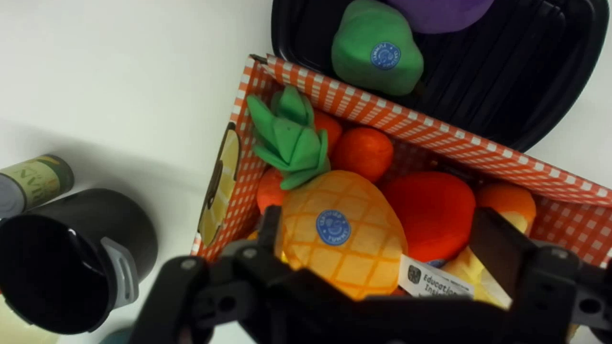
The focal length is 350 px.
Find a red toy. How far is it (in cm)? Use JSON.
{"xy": [430, 215], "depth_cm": 26.0}
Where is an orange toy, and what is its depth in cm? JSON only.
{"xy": [346, 234], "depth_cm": 21.2}
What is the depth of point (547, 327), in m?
0.075
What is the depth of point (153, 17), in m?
0.307
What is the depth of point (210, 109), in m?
0.328
